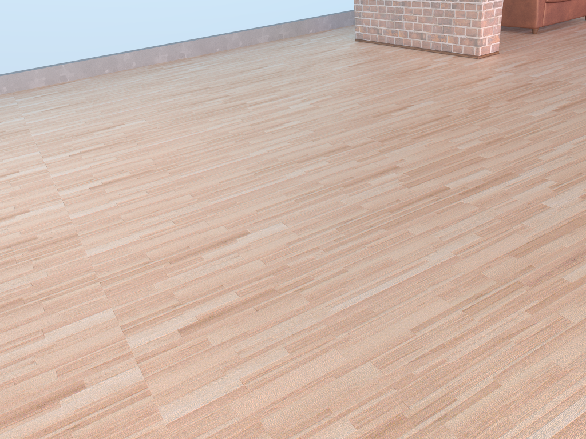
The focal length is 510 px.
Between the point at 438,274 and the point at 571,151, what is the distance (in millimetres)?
1024

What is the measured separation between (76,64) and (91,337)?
363 centimetres

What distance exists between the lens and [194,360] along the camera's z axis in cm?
117

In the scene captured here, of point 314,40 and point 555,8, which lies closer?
point 555,8

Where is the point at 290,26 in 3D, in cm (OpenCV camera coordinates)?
(-3, -195, 512)

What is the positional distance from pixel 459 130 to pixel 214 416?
1.79m

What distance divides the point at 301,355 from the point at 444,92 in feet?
7.14

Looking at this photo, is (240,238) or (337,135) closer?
(240,238)

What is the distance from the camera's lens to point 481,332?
1.16 meters

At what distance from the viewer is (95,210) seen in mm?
1947

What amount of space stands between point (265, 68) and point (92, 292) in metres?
2.88

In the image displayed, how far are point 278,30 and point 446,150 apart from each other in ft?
11.3

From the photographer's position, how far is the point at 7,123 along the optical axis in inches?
127

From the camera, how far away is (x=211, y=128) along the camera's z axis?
2719mm

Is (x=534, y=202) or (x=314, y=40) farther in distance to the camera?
(x=314, y=40)

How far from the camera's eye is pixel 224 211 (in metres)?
1.83

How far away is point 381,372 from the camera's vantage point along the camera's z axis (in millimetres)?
1078

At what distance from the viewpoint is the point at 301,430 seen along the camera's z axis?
0.97m

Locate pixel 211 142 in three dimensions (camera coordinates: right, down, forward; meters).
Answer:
(-0.40, -0.38, 2.52)

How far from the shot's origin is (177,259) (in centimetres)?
157

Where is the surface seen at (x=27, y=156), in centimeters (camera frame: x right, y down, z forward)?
(-137, -33, 261)

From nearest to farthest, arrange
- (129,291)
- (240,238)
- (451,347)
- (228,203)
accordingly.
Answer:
(451,347) < (129,291) < (240,238) < (228,203)

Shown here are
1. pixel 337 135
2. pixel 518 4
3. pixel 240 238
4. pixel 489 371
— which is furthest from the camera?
pixel 518 4
